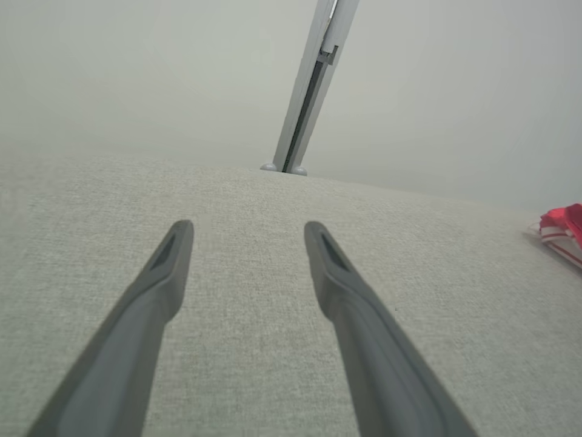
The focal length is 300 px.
### Find which of the spot at pixel x=567, y=366 and the spot at pixel x=76, y=34 lies farther from the camera.
the spot at pixel x=76, y=34

### Between the spot at pixel x=296, y=67 and the spot at pixel x=502, y=193, how far is it? Give it in mm.
707 millimeters

### So how far away from us is the spot at pixel x=402, y=72 in this picture? Give it in mm.
632 millimeters

### How far off is the spot at pixel x=488, y=148 from whoever took this picture? Give it in mm.
789 millimeters

### How long would a straight line from the spot at pixel x=76, y=34 to the spot at pixel x=402, y=72 be? Give it in mm.
627 millimeters

### Say how far the spot at pixel x=143, y=108 is from the spot at pixel x=488, y=148. Give it in mm.
828 millimeters

